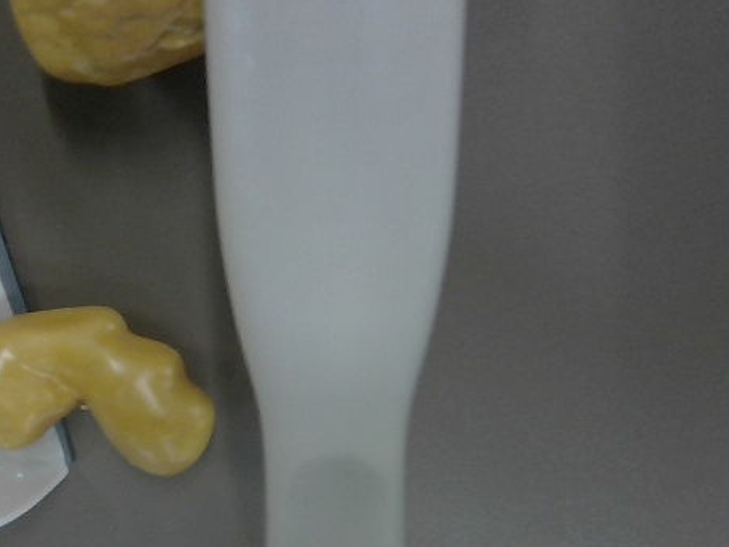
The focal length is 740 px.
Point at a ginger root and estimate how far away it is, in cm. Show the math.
Pixel: (21, 373)
Edge pixels: (18, 447), (42, 311)
Apparent span = sqrt((42 - 18)^2 + (447 - 311)^2) = 138 px
True span: about 5.1 cm
Depth = focal length * true span / apparent span = 740 * 5.1 / 138 = 27.3 cm
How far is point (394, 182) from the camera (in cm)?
12.1
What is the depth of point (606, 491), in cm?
27.1
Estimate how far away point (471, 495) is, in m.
0.281
